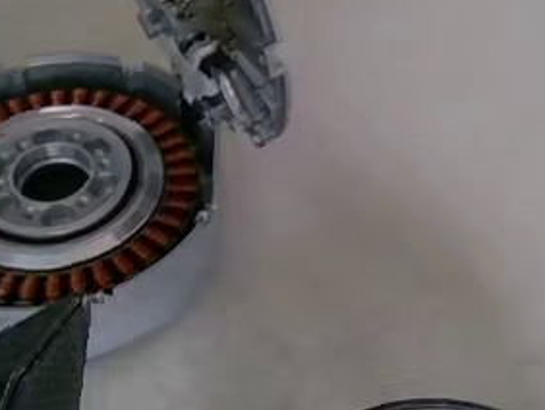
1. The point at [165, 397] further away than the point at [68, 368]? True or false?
true
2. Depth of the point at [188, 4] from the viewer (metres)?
~0.193 m
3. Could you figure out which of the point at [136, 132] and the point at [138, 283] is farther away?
the point at [136, 132]
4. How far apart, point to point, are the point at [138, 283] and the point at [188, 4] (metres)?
~0.071 m
